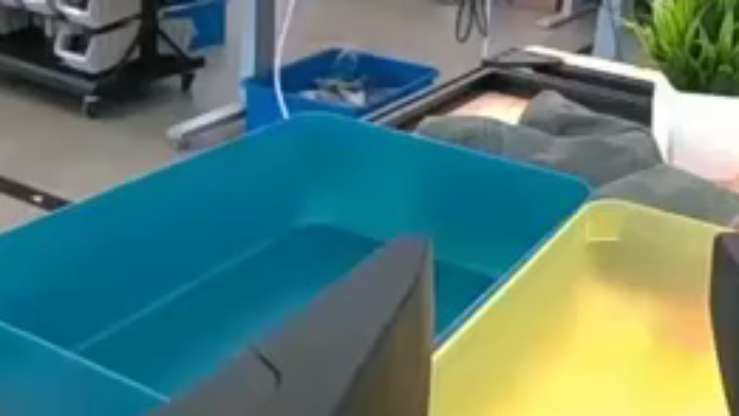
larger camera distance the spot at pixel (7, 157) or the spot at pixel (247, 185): The spot at pixel (7, 157).
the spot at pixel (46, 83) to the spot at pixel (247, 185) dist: 11ft.
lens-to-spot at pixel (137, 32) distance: 11ft.
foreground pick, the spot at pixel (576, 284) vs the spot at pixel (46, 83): The spot at pixel (576, 284).
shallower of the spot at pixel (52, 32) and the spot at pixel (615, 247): The spot at pixel (615, 247).
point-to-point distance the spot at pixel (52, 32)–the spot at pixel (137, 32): 1ft.
